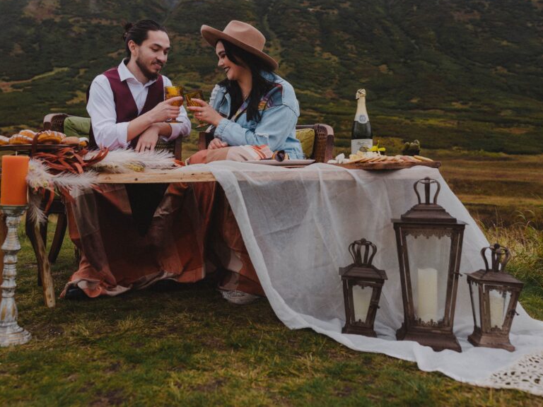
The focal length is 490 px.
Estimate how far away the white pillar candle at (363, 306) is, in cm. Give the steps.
Edges: (362, 286), (358, 321)
Real size: about 17.2 cm
Size in pixels = sqrt((362 - 358)^2 + (321 - 286)^2) = 35 px
Distance = focal length * real size / size in pixels = 490 * 17.2 / 35 = 240.8 cm
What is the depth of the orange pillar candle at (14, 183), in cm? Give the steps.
Edges: (15, 155), (13, 206)
Real size: about 21.9 cm
Size in pixels = sqrt((15 - 13)^2 + (206 - 155)^2) = 51 px
Distance = focal length * real size / size in pixels = 490 * 21.9 / 51 = 210.4 cm
